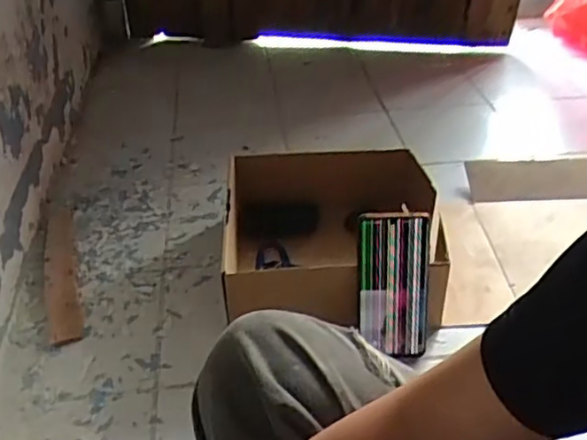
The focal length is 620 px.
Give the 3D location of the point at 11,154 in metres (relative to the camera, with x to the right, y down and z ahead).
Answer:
(-0.387, -0.090, 0.843)

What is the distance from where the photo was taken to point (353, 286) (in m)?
0.694

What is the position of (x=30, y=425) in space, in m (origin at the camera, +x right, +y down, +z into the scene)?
(-0.284, 0.222, 0.657)

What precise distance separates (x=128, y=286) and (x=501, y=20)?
108.2 centimetres

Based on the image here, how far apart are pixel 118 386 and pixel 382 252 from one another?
1.099ft

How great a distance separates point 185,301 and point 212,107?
26.44 inches

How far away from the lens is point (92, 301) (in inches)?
31.70

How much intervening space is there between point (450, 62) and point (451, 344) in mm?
878

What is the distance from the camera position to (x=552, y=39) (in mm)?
1477

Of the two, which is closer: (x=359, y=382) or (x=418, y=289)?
(x=359, y=382)

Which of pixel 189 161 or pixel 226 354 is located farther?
pixel 189 161

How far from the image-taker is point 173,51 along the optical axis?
1622 millimetres

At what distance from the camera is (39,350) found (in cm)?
74.0

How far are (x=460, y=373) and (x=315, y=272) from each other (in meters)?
0.353

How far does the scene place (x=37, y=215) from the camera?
91.2 centimetres

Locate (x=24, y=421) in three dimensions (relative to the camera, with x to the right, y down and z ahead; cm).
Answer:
(-29.2, 21.9, 66.1)

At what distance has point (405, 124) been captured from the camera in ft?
3.999

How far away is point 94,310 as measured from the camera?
795mm

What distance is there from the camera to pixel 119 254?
0.884 meters

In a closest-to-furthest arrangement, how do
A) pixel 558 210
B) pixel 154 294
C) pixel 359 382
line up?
1. pixel 359 382
2. pixel 154 294
3. pixel 558 210

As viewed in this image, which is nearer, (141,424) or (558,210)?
(141,424)

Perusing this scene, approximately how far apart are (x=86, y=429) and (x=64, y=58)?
76.2 centimetres

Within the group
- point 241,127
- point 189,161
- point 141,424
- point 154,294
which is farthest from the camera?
point 241,127
